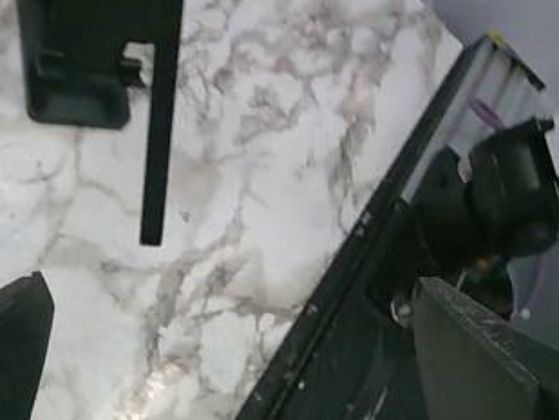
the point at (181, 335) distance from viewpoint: 45.1 cm
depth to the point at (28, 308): 13.5 cm
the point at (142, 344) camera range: 43.5 cm
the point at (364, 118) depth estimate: 63.3 cm
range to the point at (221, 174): 51.8 cm
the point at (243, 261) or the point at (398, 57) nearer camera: the point at (243, 261)
